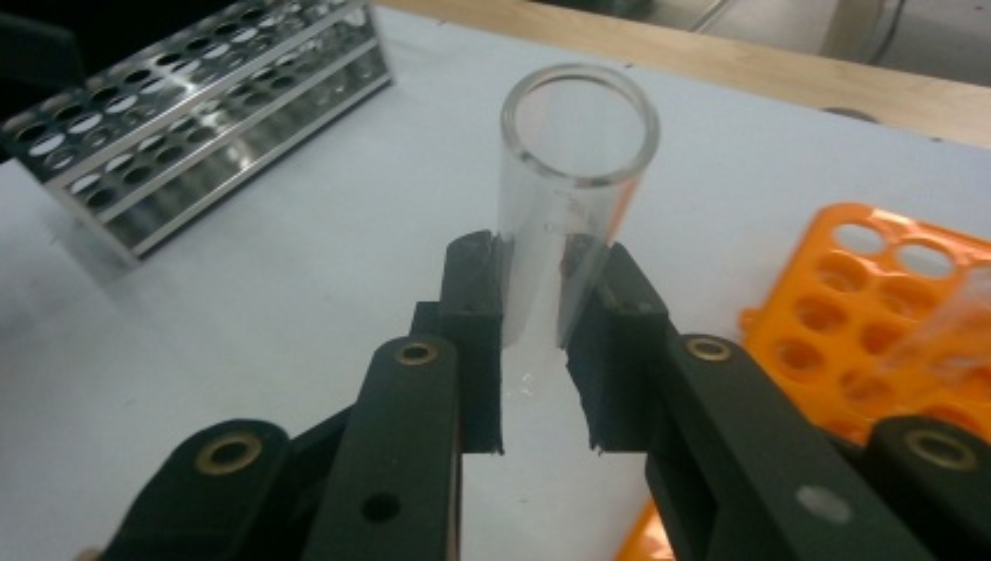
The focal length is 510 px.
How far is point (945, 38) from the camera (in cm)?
148.4
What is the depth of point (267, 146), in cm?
36.5
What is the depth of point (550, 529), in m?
0.197
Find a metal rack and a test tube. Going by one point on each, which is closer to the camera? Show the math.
Metal rack: pixel (143, 143), depth: about 31.6 cm
Test tube: pixel (580, 115), depth: about 7.2 cm
Compare the depths: 7.2 < 31.6
Closer: test tube
